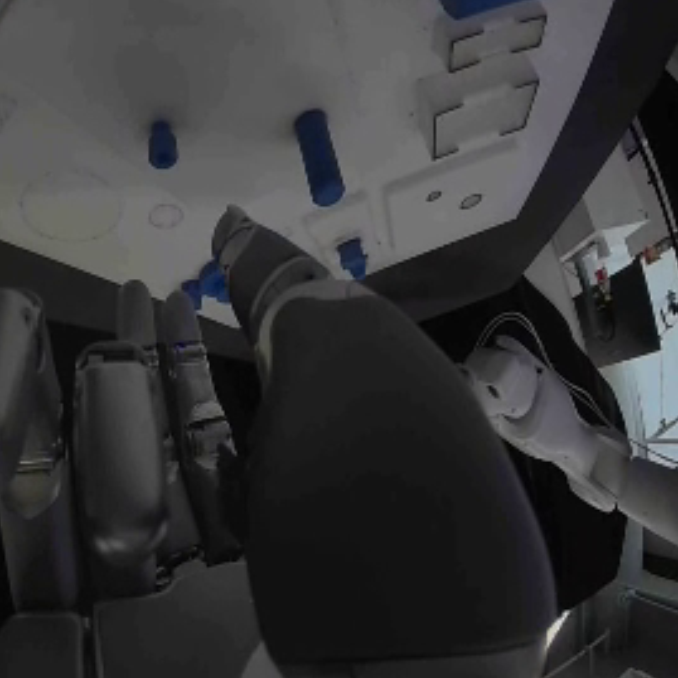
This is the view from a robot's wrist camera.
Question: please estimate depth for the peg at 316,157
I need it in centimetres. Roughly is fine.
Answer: 15cm

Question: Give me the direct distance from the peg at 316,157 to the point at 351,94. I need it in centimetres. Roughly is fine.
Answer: 3cm

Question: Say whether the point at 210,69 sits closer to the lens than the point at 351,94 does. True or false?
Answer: true

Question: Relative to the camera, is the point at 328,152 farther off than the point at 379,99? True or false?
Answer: false

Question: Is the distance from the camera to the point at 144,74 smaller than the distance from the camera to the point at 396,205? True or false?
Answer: true

